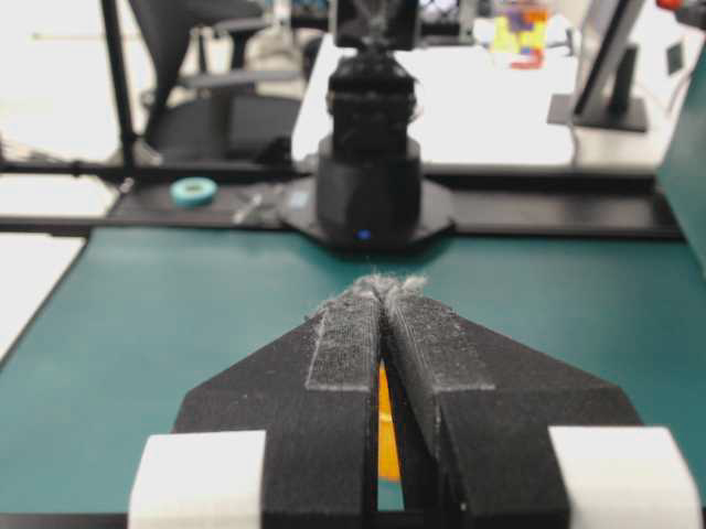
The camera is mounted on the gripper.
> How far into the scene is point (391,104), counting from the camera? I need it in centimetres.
about 68.8 centimetres
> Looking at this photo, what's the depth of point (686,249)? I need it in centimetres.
about 75.7 centimetres
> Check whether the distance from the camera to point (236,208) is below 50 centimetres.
nope
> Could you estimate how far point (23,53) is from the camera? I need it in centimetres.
about 349.1 centimetres
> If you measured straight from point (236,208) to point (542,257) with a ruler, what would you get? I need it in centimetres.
about 34.9 centimetres
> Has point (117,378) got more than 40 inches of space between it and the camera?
nope
